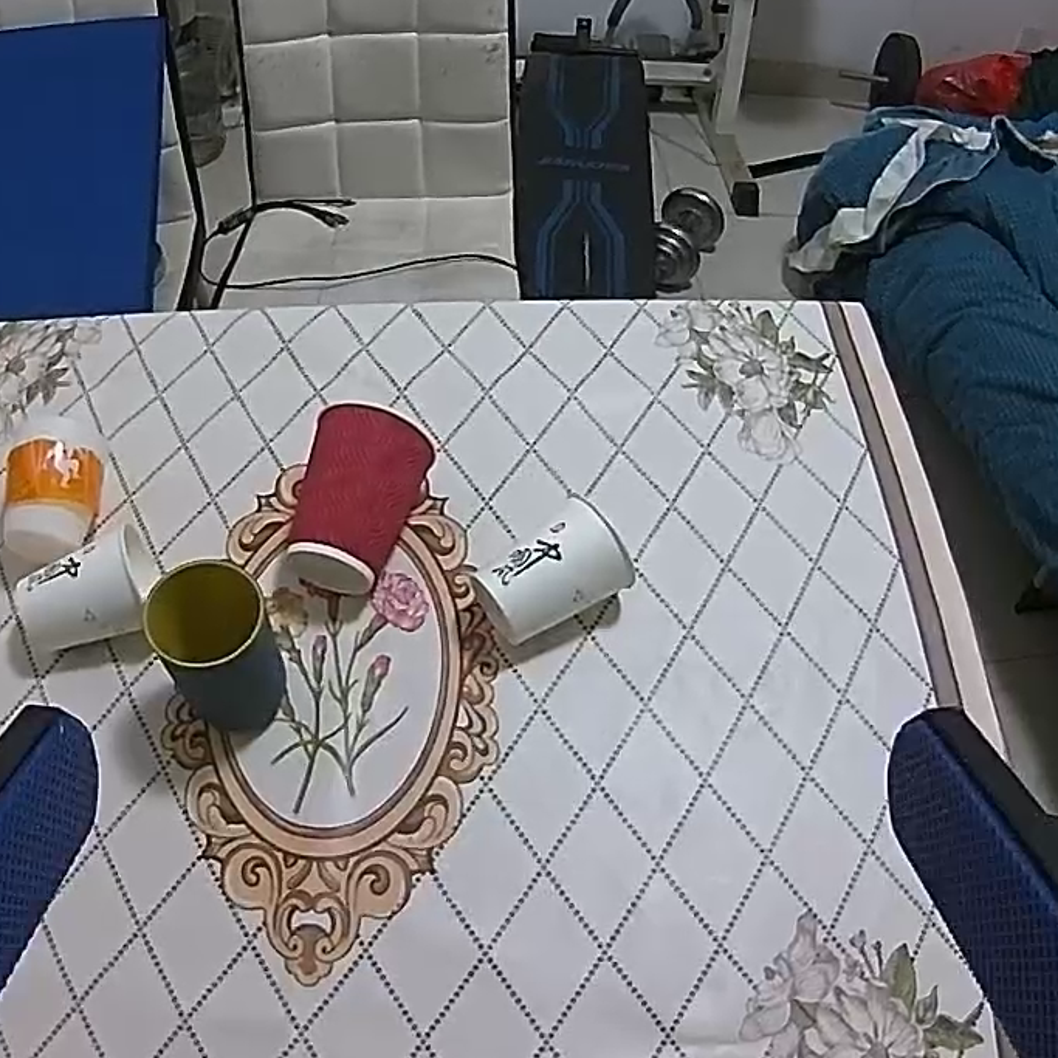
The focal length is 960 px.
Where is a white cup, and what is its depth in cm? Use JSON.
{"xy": [572, 566], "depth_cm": 58.8}
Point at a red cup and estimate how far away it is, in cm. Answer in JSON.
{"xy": [364, 482], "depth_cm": 62.0}
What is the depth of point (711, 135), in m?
2.307
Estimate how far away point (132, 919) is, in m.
0.485
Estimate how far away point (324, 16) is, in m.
1.240
